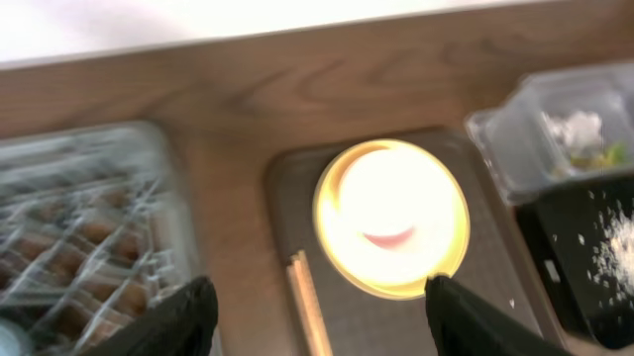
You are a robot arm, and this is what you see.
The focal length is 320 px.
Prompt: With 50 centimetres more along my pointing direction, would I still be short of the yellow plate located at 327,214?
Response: no

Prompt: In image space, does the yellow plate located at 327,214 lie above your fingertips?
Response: yes

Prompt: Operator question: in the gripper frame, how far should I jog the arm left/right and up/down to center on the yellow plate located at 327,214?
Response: right: 1.0 centimetres; down: 12.7 centimetres

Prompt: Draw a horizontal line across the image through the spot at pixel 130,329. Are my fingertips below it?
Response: no

